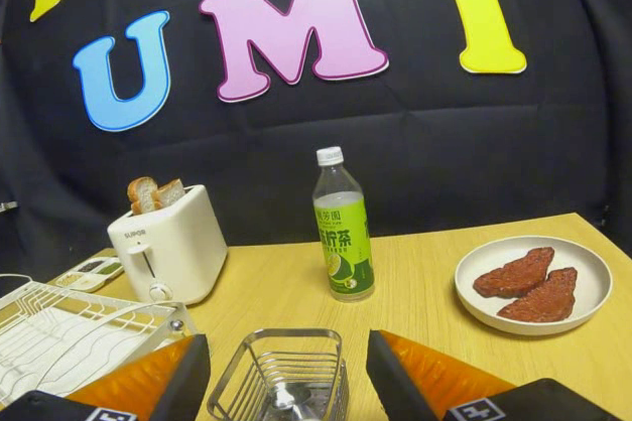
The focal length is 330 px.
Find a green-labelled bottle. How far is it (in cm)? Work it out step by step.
Position in the image: (343, 229)
Endpoints: (318, 228), (367, 219)
Apparent size = √((367 − 318)² + (228 − 219)²) = 50 px
Actual size ≈ 5.7 cm
Depth = focal length × actual size ÷ apparent size = 330 × 5.7 ÷ 50 = 37.6 cm
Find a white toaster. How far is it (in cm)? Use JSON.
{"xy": [168, 248], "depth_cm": 42.2}
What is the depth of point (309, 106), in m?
0.59
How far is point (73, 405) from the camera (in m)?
0.06
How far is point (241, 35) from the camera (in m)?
0.57
